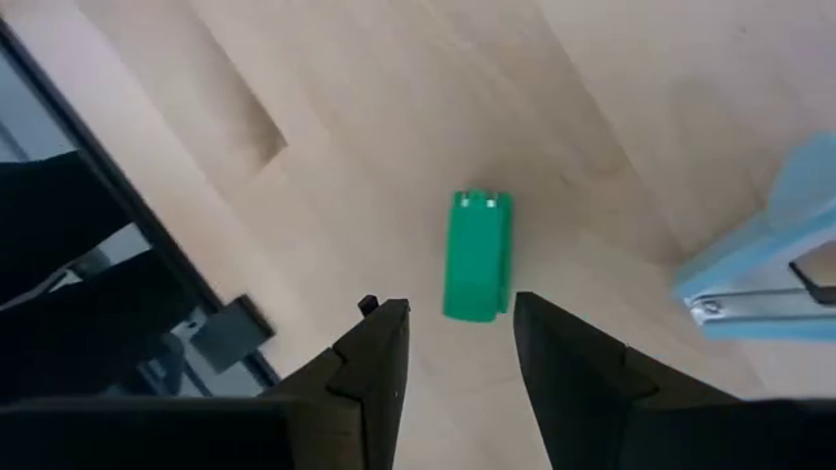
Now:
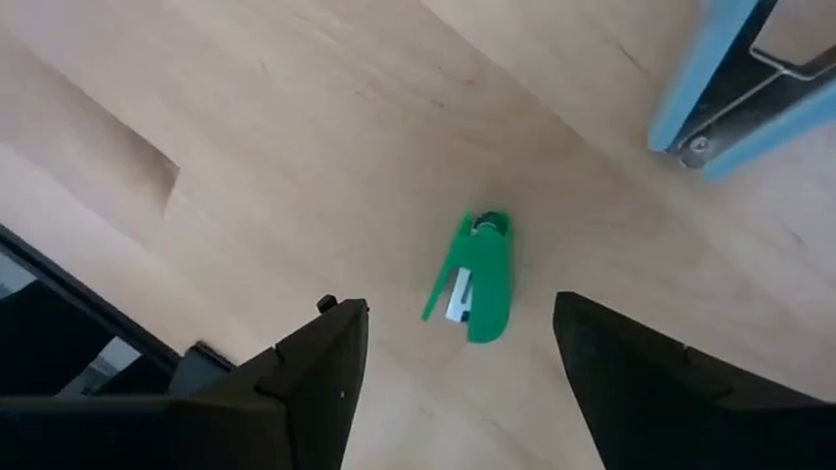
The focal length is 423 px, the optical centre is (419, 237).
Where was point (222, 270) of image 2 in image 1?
[294, 245]
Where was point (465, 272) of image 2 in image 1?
moved
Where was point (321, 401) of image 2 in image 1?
on the gripper
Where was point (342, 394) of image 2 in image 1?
on the gripper
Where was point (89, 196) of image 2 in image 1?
[188, 138]
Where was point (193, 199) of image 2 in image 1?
[291, 176]
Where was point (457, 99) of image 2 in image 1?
[581, 181]
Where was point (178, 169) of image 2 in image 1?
[285, 145]
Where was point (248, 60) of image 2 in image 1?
[395, 78]
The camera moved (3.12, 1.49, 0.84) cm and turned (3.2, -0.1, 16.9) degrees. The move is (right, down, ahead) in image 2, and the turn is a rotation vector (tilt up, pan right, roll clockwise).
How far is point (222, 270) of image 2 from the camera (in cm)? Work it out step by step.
In image 1: (294, 245)
Lens distortion: small
With the camera's turn undone = (294, 245) rotated by (-3.2, 0.1, -16.9) degrees = (305, 304)
Shift in x = 305 - 222 = 83 px
Pixels from centre = 305 - 419 = -114 px
Depth = (focal length · move right - pixels from centre · move ahead) / shift = (423 · 3.12 - (-114) · 0.84) / 83 = (1319.76 - (-95.76)) / 83 = 1415.52 / 83 = 17.1 cm
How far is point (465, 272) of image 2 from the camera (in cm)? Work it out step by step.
In image 1: it moved, so can't triangulate
Depth ≈ 12.5 cm
